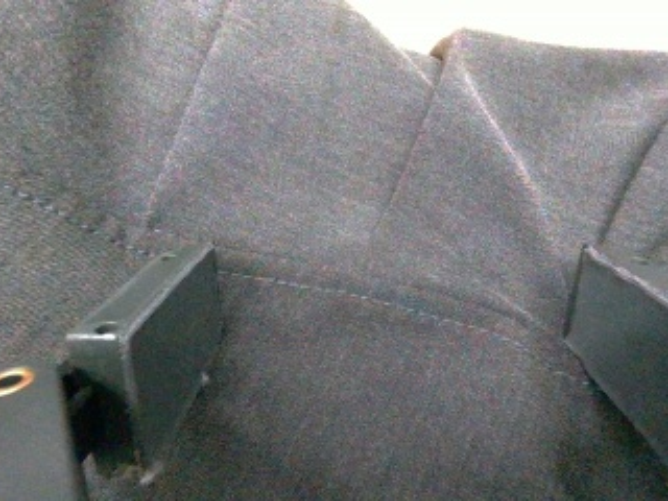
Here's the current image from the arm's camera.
the spot at 236,140 camera distance (centimeters): 12.7
the spot at 560,447 distance from the spot at 393,165 (centimeters): 8.2
range the spot at 456,239 to the spot at 529,479 (centimeters): 6.1
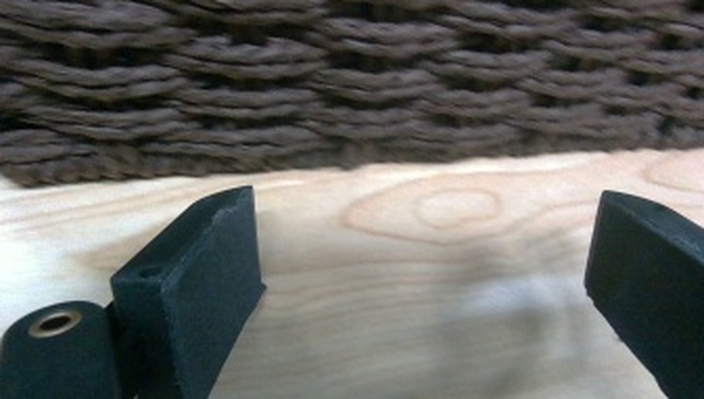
the spot at 184,301 camera distance (centimeters): 6.8
the spot at 47,322 distance from the spot at 232,262 (centimeters): 2.8
range the spot at 408,291 to the spot at 184,301 (centimeters): 7.7
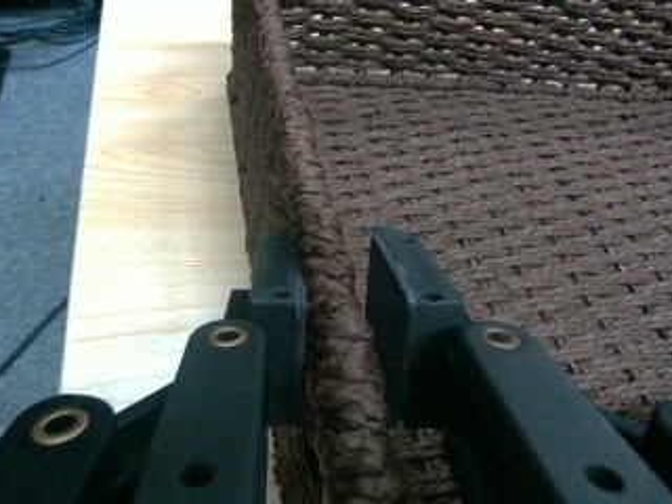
the spot at 204,139 camera distance (centimeters): 25.5
the spot at 114,148 distance from the spot at 385,206 (centimeters): 15.0
range the spot at 76,82 to the spot at 515,211 (centimeters): 126.0
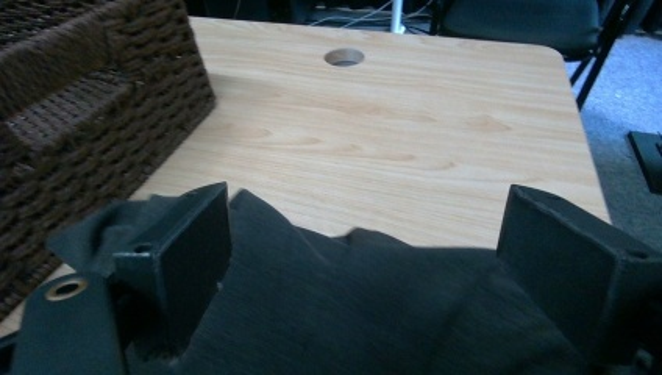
the spot at 25,280 camera distance (centimeters): 20.8
the spot at 339,163 distance from the spot at 145,47 (centimeters): 17.4
range the spot at 531,230 to the spot at 25,280 (centimeters): 27.3
